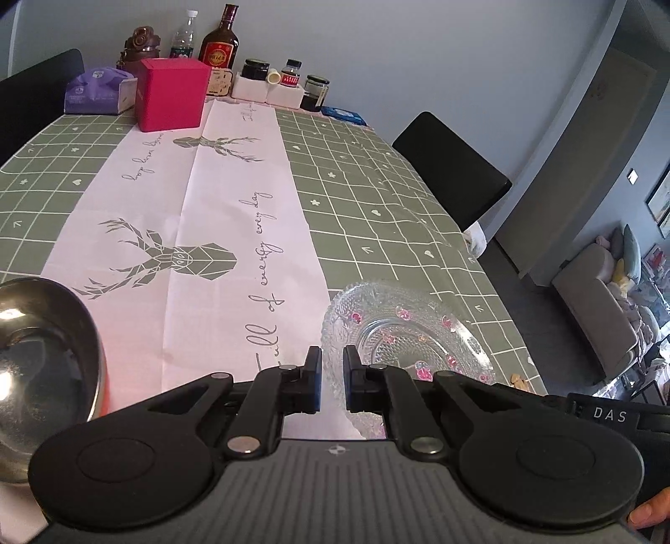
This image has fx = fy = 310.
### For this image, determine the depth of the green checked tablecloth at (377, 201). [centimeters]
49.5 cm

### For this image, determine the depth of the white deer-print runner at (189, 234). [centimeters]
29.9 cm

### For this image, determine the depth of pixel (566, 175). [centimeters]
177.9 cm

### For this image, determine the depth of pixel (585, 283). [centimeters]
183.6 cm

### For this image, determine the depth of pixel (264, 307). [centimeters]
27.2 cm

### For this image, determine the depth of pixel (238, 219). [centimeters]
34.3 cm

